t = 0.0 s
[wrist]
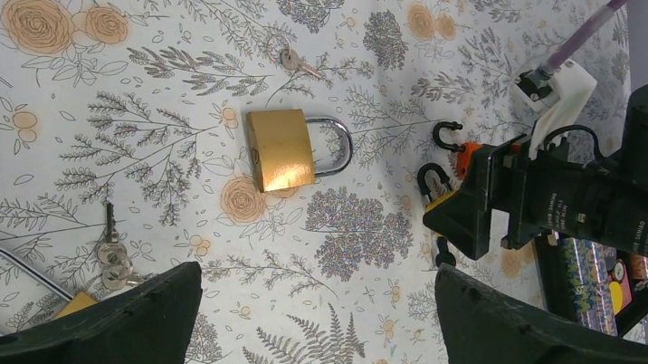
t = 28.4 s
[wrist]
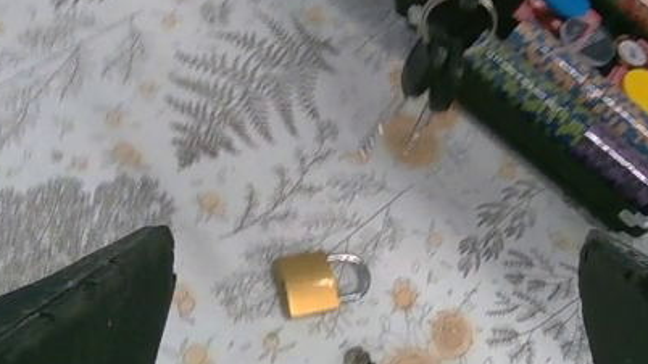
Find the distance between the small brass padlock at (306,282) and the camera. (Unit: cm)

40.5 cm

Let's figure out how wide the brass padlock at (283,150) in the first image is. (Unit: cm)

6.5 cm

